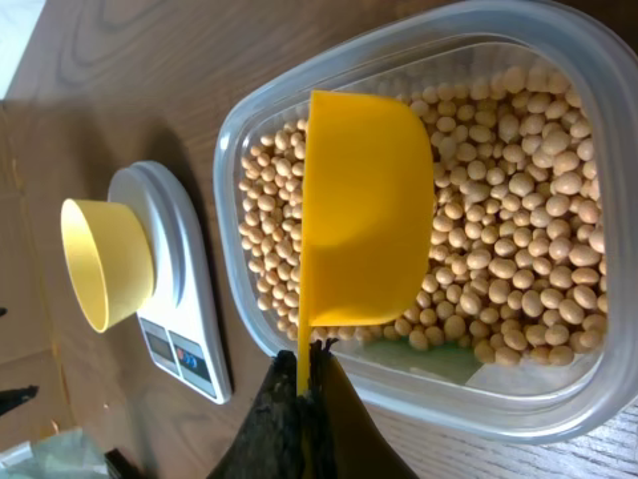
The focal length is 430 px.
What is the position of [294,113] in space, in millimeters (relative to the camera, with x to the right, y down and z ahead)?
(-10, -50, 170)

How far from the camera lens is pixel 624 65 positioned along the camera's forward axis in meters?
0.088

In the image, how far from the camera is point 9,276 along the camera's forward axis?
94.2 cm

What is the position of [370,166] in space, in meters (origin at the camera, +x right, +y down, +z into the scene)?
(0.012, -0.017, 0.100)

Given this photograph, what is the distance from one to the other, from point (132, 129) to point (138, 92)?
4.5 centimetres

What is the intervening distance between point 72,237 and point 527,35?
0.417 metres

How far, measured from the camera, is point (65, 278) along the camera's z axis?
79.6 centimetres

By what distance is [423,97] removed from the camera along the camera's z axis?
152 millimetres

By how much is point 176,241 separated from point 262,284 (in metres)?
0.173

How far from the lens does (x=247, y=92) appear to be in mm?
286

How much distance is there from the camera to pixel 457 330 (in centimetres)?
15.3

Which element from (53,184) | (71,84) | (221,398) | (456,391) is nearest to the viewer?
(456,391)

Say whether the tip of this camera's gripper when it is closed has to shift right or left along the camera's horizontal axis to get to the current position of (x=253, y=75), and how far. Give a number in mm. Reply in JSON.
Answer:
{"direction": "left", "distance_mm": 37}

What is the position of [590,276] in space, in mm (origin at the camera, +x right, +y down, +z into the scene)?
(75, 10, 123)

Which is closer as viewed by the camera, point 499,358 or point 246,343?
point 499,358

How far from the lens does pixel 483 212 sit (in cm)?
15.1

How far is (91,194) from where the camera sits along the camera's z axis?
58.2 centimetres

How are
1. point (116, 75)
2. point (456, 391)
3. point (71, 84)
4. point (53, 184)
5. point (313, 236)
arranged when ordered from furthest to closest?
point (53, 184), point (71, 84), point (116, 75), point (456, 391), point (313, 236)

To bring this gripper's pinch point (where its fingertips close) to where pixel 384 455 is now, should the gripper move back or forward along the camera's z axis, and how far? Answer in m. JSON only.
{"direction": "back", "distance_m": 0.034}

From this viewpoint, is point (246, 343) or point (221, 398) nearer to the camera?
point (246, 343)

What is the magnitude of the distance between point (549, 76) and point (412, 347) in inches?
3.85

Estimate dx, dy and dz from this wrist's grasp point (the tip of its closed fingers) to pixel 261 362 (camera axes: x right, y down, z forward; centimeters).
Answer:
(-4.0, 6.4, 24.7)

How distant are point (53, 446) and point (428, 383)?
4.000 feet

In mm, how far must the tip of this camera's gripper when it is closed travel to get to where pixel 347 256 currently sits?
33

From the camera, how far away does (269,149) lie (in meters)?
0.186

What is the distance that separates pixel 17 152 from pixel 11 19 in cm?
38.4

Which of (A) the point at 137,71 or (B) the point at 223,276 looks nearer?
(B) the point at 223,276
